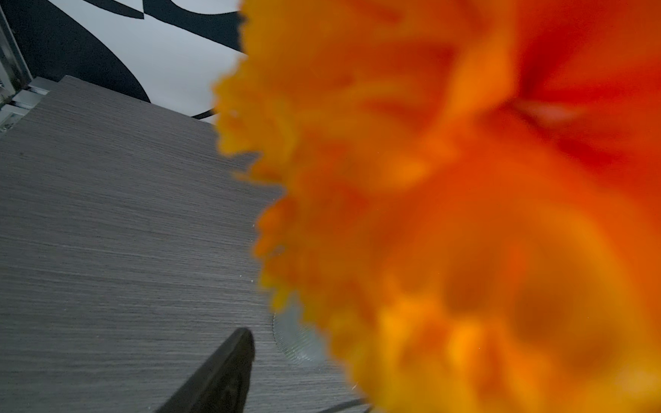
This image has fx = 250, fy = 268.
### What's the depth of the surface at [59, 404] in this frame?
21.1 cm

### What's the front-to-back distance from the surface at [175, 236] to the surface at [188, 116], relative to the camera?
11.0 cm

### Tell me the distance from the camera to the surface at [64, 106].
33.2 cm

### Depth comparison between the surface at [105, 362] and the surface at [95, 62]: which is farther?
The surface at [95, 62]

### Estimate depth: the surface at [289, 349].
28.5 cm

